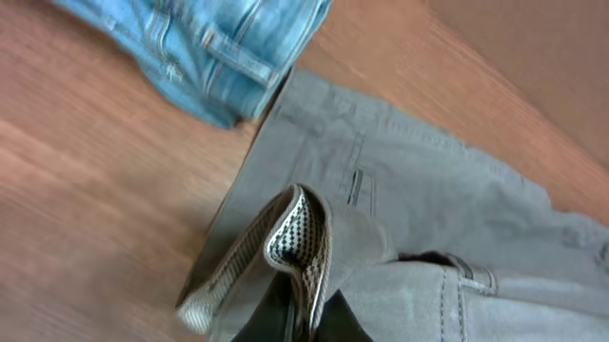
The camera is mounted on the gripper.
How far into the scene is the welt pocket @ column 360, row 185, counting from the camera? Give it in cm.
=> Roughly 28.8 cm from the viewpoint.
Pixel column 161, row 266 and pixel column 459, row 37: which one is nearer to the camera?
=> I'd say pixel column 161, row 266.
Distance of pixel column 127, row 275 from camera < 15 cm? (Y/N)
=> N
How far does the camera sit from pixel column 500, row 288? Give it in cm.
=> Looks like 31.1 cm.
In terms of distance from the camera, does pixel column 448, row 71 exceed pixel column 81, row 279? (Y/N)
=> Y
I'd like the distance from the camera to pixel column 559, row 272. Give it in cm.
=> 37.1 cm.
